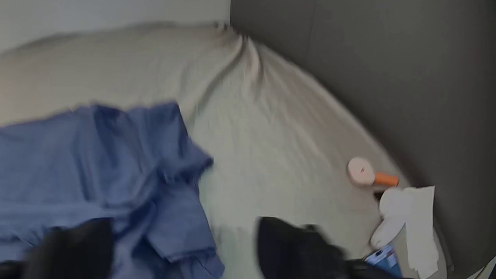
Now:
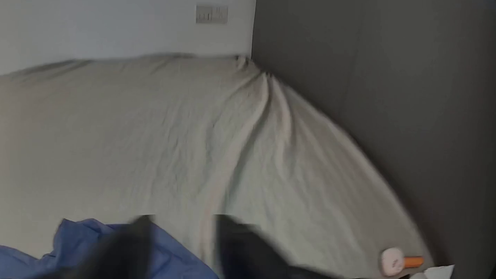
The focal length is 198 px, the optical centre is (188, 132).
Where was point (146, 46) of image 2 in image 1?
[130, 17]
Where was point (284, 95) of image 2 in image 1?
[256, 49]
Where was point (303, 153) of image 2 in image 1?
[268, 87]
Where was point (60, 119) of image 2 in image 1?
[54, 76]
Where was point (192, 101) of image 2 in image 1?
[171, 54]
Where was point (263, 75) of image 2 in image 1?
[239, 36]
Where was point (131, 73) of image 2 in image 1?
[117, 39]
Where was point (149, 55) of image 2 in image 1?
[133, 25]
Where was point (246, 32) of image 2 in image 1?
[224, 1]
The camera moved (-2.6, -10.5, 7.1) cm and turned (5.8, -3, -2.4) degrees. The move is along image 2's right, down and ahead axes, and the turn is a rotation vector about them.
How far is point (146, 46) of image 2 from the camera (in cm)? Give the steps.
Same point in image 1: (130, 17)
Lens distortion: too large to triangulate
Depth ≈ 103.9 cm
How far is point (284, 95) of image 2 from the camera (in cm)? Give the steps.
Same point in image 1: (256, 49)
Lens distortion: too large to triangulate
Depth ≈ 64.1 cm
